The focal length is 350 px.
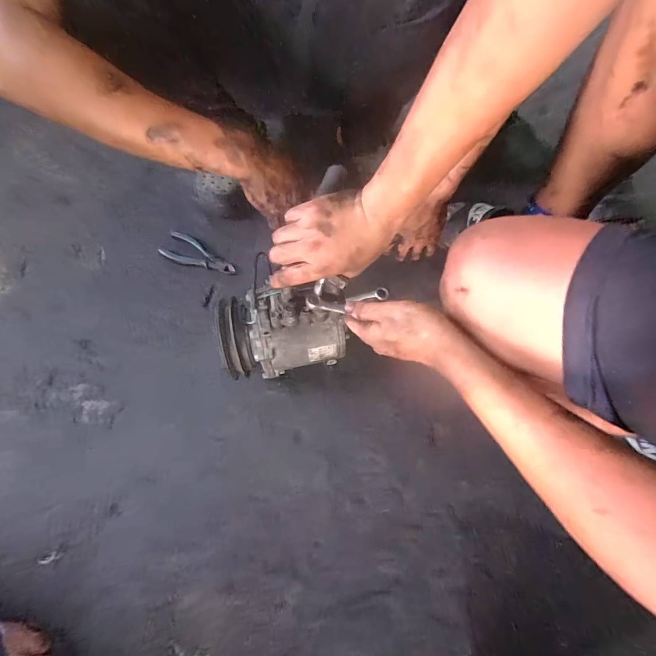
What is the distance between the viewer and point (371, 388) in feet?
1.928

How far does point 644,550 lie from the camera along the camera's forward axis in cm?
21.8

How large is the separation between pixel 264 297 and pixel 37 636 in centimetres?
52.0

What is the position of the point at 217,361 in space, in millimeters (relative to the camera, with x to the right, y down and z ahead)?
(-188, 57, 595)

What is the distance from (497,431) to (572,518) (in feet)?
0.246

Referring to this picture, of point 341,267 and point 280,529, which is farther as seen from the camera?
point 280,529

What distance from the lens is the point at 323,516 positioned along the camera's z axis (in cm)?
52.0

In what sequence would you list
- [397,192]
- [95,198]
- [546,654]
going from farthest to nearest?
[95,198] > [546,654] > [397,192]

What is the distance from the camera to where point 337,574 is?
1.621 feet

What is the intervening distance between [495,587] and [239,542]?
0.363m

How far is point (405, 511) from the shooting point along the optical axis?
52.3 centimetres

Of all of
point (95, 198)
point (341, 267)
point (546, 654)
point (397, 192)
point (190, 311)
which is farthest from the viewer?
point (95, 198)

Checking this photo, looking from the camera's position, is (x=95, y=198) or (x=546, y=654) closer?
(x=546, y=654)

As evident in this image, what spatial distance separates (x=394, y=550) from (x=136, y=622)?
361mm

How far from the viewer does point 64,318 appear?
0.637m

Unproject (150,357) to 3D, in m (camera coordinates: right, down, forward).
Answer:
(-0.310, 0.051, 0.607)

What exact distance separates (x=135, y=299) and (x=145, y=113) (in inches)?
14.93

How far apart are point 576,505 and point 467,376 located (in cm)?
11.7

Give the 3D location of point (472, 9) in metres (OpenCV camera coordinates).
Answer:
(0.100, -0.220, 0.240)

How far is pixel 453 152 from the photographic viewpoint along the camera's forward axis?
29.4 centimetres

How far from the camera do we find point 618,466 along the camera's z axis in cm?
24.6

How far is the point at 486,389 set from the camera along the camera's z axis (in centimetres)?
30.2

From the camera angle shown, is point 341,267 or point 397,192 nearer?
point 397,192
